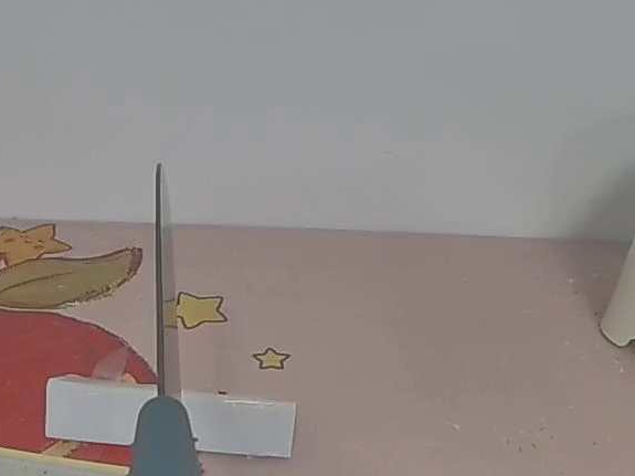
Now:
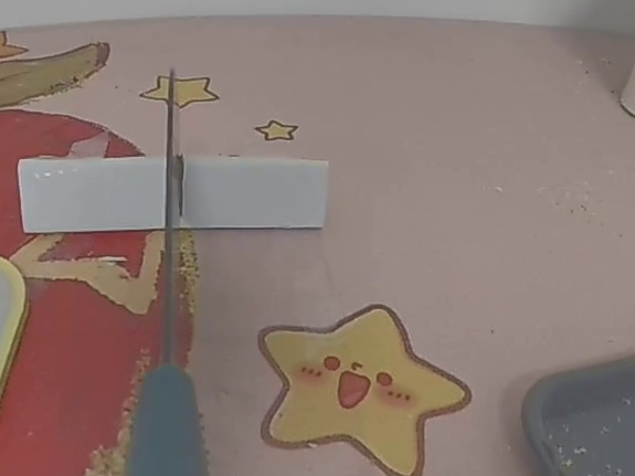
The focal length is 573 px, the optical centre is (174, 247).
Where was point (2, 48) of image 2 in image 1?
[50, 242]
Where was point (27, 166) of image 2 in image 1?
[54, 388]
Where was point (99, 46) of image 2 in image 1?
[133, 252]
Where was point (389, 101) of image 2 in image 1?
[376, 330]
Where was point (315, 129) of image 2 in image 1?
[304, 359]
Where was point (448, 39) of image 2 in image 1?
[447, 258]
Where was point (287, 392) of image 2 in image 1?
out of view
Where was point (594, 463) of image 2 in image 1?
out of view
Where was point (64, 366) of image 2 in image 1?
out of view
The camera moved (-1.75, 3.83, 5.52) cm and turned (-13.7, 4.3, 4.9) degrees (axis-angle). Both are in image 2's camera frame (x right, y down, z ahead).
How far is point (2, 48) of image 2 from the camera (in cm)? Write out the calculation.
Same point in image 1: (50, 242)
Lens distortion: too large to triangulate
Estimated depth ≈ 37.9 cm
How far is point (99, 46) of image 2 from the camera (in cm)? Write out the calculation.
Same point in image 1: (133, 252)
Lens distortion: too large to triangulate
Estimated depth ≈ 36.9 cm
